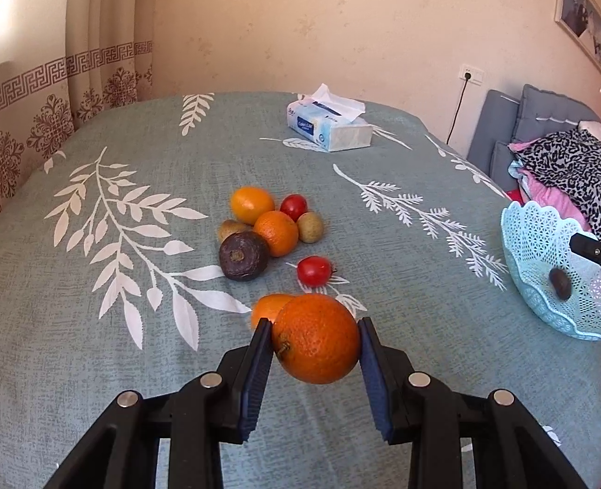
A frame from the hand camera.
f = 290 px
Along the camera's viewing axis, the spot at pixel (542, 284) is 25.1 cm out.
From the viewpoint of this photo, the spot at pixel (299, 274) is 22.8 cm away.
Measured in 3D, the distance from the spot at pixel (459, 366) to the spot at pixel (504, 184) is 156.7 cm.
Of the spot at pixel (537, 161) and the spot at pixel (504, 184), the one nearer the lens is the spot at pixel (537, 161).
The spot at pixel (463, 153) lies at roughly 149.9 cm from the camera.
